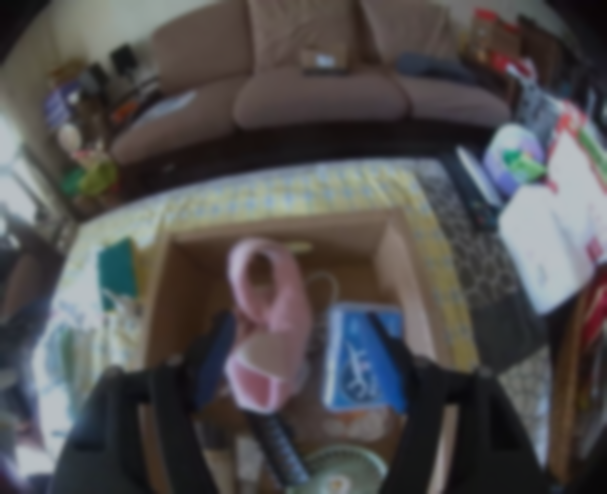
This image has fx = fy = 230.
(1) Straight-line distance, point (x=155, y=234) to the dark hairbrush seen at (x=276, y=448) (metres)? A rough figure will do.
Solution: Estimated: 0.35m.
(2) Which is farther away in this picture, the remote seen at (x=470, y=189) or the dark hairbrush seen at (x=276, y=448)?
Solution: The remote, I'd say.
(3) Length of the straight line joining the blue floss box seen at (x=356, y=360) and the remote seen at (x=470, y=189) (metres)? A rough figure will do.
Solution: About 0.33m.
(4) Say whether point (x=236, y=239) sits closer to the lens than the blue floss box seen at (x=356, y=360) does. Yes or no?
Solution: no
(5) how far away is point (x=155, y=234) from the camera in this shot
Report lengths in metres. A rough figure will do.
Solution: Its depth is about 0.34m.
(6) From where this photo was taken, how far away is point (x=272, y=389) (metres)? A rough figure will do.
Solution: That's 0.15m.
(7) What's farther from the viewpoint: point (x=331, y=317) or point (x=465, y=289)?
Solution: Point (x=465, y=289) is more distant.
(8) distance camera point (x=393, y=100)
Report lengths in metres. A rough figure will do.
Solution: Approximately 0.65m.
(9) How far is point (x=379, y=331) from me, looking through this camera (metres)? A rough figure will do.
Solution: It's roughly 0.09m from the lens.
